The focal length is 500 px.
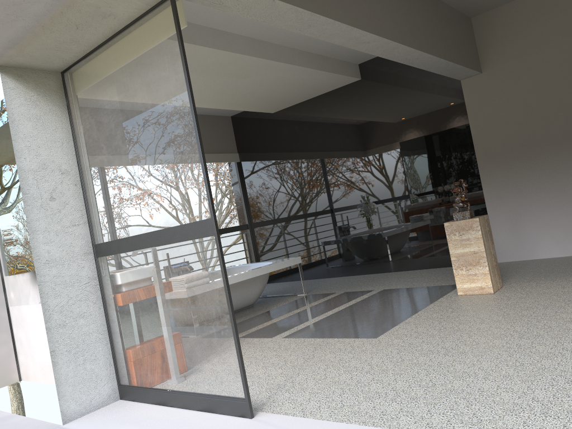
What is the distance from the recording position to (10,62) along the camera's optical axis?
10.4 feet

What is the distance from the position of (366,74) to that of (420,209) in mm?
2049

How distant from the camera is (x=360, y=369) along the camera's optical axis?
3077 millimetres

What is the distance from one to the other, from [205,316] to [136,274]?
129 cm

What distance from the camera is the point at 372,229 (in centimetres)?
717

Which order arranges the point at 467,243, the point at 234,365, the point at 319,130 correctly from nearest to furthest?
the point at 234,365 → the point at 467,243 → the point at 319,130

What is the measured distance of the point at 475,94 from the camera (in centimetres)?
610

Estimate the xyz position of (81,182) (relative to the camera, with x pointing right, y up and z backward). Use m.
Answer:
(-1.42, 0.19, -3.44)

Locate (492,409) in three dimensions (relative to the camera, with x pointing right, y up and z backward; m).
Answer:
(0.91, -0.88, -2.19)

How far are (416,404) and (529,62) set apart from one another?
4.73 metres

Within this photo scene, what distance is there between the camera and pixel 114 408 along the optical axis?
3.24 m

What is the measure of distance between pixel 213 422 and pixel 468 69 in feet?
15.7

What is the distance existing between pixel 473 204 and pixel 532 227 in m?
0.73

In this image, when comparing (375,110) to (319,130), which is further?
(319,130)

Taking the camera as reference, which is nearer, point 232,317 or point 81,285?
point 232,317

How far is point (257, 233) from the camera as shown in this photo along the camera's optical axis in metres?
8.60

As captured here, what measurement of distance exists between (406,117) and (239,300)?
3.28m

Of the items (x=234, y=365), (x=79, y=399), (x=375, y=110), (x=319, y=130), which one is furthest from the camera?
(x=319, y=130)

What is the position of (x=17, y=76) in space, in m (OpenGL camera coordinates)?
(-1.75, 0.87, -3.23)

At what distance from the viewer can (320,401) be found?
2665 mm

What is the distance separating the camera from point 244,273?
5.73 meters

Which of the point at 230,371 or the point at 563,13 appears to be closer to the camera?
the point at 230,371

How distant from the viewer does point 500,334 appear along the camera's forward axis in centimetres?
323
